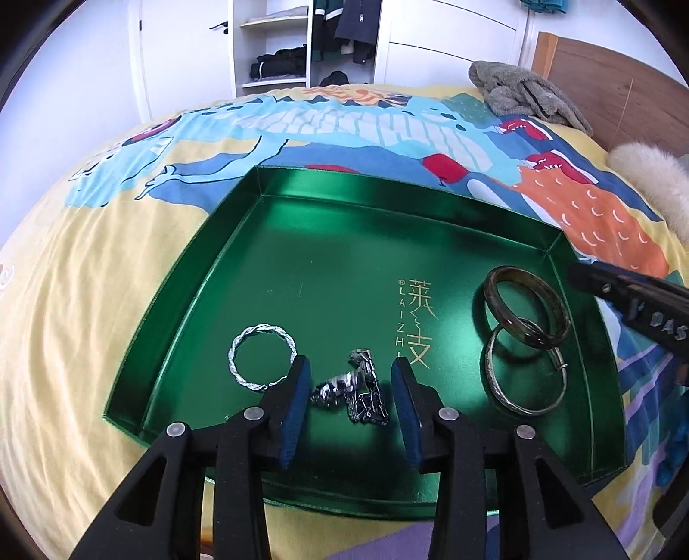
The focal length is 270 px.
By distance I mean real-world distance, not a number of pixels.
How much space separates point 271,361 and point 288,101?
0.610 m

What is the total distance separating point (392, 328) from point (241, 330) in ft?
0.293

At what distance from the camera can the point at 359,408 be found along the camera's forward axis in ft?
0.399

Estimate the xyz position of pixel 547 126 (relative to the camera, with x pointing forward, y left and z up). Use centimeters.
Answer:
(37.5, -43.5, 37.0)

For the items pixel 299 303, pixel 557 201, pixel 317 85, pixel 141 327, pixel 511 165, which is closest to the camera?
pixel 141 327

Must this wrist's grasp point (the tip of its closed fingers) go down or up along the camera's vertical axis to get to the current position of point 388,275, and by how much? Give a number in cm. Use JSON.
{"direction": "up", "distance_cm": 4.8}

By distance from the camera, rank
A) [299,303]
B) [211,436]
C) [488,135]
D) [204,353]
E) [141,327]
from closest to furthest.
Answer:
[211,436], [141,327], [204,353], [299,303], [488,135]

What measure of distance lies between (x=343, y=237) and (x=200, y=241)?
105 millimetres

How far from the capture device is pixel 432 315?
0.532 feet

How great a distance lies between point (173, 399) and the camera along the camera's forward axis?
11.5cm

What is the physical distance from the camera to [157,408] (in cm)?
10.9

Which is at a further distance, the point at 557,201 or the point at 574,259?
the point at 557,201

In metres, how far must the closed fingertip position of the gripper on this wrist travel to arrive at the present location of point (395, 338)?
0.035

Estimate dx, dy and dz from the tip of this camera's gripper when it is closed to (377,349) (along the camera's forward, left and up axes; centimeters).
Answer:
(1.6, -1.5, 0.4)

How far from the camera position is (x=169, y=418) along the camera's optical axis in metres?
0.108

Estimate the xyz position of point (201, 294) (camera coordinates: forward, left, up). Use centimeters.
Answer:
(15.7, 9.9, 0.0)

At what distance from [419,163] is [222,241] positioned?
0.229 meters

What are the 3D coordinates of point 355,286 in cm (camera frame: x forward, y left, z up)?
(17.2, -0.3, 0.5)

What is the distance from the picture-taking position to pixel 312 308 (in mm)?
160

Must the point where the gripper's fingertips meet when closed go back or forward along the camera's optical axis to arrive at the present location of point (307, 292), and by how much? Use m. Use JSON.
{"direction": "forward", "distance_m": 0.036}

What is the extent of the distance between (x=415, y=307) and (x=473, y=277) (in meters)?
0.058

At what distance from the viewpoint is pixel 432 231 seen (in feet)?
0.693

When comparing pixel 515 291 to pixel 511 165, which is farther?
pixel 511 165

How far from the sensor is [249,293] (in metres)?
0.163

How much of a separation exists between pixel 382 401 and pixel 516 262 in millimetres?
170

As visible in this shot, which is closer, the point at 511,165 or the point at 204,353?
the point at 204,353

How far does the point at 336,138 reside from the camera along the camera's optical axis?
315 millimetres
